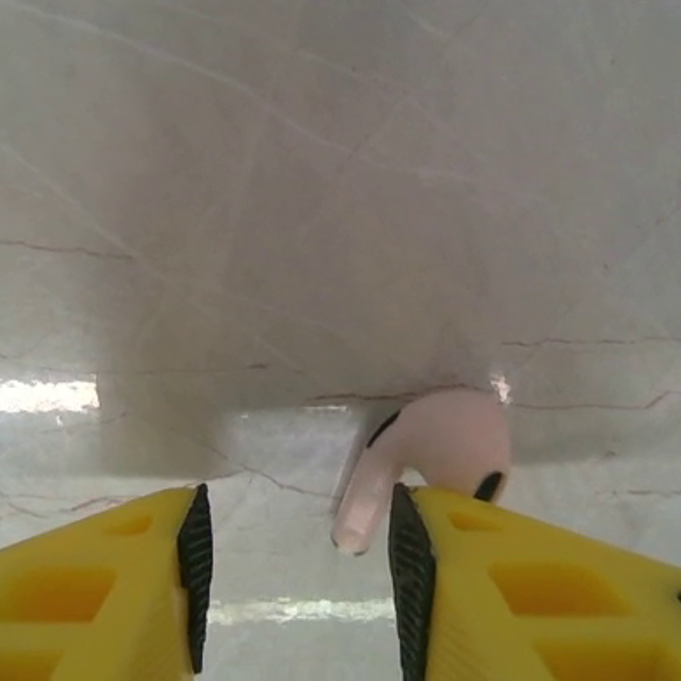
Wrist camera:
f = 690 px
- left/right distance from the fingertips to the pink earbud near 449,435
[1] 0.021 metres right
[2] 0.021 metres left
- 1
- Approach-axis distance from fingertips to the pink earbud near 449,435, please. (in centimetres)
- 0.8 centimetres
